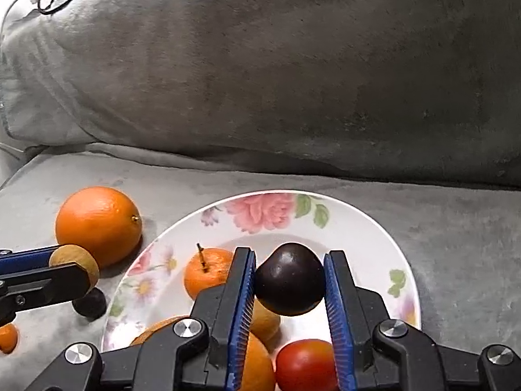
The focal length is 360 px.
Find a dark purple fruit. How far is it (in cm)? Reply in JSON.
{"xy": [289, 280], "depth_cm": 10.9}
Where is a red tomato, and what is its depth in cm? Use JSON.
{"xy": [306, 369], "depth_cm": 14.1}
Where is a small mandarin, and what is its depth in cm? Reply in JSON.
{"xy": [209, 272], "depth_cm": 19.5}
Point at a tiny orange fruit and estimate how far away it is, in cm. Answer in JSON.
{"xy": [6, 337], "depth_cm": 20.9}
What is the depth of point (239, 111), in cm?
26.9
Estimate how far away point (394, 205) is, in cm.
23.9
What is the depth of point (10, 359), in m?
0.20
